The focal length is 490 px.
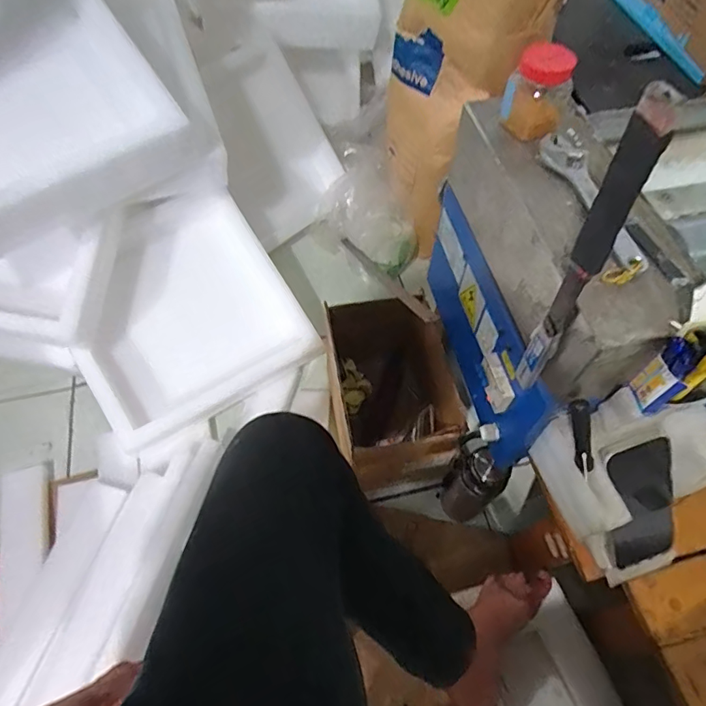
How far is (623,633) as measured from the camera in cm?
72.3

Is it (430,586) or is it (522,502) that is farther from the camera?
(522,502)

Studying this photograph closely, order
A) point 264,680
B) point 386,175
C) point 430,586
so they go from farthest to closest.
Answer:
point 386,175, point 430,586, point 264,680

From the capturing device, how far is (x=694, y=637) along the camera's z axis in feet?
1.84

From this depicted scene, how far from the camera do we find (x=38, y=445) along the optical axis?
102.1cm

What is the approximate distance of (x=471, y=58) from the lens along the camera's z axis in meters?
0.94

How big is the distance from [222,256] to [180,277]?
0.327 feet

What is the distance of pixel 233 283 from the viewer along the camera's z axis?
105.3 centimetres

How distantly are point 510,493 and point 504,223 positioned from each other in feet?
2.20

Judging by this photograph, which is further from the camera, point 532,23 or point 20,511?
point 20,511

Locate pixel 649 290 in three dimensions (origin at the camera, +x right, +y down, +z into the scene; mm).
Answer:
(262, -55, 434)

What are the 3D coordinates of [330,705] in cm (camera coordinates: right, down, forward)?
(-2.1, 33.4, 46.5)

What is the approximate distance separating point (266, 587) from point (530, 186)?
0.51 m

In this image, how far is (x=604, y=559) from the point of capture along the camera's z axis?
58.4 cm

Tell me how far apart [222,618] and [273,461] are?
0.17 m

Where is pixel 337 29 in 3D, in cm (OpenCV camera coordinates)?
(-4.0, -84.6, 128.4)

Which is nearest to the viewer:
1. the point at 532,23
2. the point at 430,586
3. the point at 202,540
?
the point at 202,540

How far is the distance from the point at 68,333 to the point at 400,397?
2.207 feet

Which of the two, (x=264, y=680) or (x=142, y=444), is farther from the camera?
(x=142, y=444)

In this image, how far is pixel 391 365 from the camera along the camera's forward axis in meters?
1.09

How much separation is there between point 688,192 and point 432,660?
655mm

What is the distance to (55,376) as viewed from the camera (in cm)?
109.6

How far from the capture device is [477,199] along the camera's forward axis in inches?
23.56
